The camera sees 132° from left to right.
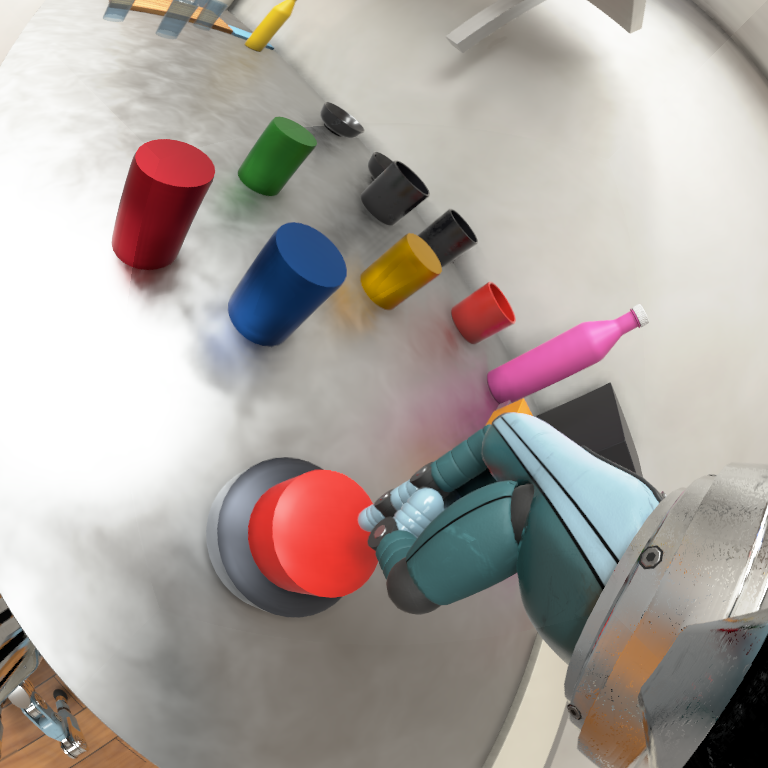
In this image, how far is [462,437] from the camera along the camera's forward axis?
17.03 inches

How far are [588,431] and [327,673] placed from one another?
509 millimetres

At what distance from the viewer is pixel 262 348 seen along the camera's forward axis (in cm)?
26.7

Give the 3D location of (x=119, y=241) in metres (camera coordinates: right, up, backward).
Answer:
(-0.202, 0.109, -0.181)

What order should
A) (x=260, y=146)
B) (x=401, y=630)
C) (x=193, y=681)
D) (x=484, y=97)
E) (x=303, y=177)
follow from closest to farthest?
(x=193, y=681), (x=401, y=630), (x=260, y=146), (x=303, y=177), (x=484, y=97)

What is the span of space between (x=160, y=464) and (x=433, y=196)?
0.76 meters

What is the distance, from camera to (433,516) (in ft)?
0.37

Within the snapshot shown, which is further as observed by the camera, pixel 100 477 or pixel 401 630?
pixel 401 630

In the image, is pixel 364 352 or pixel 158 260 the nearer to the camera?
pixel 158 260

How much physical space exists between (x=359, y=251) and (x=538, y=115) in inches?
21.26

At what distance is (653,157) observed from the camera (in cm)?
40.4

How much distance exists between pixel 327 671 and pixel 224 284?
1.071ft

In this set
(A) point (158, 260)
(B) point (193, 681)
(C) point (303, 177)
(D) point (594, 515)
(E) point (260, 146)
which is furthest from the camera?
(C) point (303, 177)

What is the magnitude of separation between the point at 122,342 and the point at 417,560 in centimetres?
22.7

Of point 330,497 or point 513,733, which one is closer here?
point 330,497

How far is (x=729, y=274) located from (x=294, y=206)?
2.748 ft

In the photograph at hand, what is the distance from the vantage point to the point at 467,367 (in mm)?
534

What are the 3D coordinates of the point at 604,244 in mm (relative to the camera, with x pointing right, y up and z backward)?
(455, 288, -539)

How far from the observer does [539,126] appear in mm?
508

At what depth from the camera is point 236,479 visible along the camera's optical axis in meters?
0.17

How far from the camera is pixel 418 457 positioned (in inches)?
13.84

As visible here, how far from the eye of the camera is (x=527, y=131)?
526 millimetres

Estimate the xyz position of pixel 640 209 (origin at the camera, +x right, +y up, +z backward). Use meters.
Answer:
(0.523, 0.356, -0.468)
